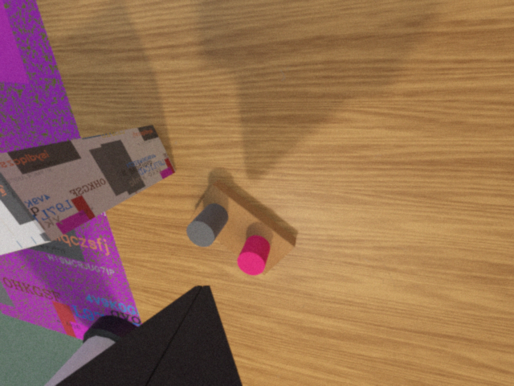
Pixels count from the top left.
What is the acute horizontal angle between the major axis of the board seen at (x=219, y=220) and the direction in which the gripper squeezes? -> 37 deg.
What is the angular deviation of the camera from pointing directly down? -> 27 deg.
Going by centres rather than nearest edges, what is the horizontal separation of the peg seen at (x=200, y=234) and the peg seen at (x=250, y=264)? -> 0.039 m.
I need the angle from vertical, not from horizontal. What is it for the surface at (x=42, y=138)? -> 90 deg.
